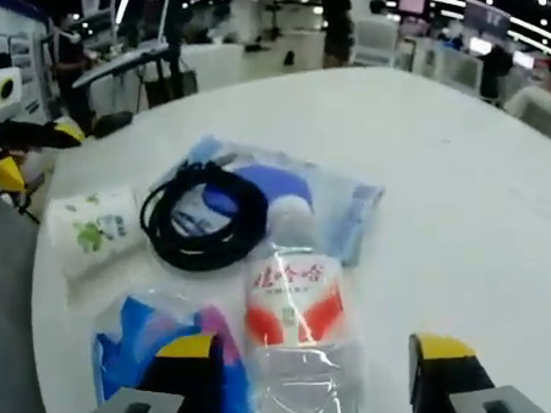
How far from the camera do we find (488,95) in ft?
4.771

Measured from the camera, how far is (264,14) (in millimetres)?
3932

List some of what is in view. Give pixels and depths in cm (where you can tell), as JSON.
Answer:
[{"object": "water bottle", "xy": [298, 357]}, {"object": "table", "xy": [505, 216], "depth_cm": 21.2}]

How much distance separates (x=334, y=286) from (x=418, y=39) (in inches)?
147.41

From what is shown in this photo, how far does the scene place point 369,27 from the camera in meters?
2.160

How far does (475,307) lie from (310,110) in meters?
0.404

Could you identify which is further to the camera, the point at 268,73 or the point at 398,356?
the point at 268,73

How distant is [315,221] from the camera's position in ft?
0.679

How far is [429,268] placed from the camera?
17.5 cm

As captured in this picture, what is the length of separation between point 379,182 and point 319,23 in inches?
191.26

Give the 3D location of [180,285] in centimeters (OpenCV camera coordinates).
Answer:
(-7.3, 5.7, 18.0)

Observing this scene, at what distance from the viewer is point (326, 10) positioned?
271.7 centimetres

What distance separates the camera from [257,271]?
0.426 ft

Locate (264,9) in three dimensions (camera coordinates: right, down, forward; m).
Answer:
(-0.365, -3.722, 3.859)

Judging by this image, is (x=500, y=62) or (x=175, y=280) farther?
(x=500, y=62)

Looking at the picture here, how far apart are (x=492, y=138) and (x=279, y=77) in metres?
0.578

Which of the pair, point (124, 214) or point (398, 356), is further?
point (124, 214)

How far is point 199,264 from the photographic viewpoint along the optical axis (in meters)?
0.182
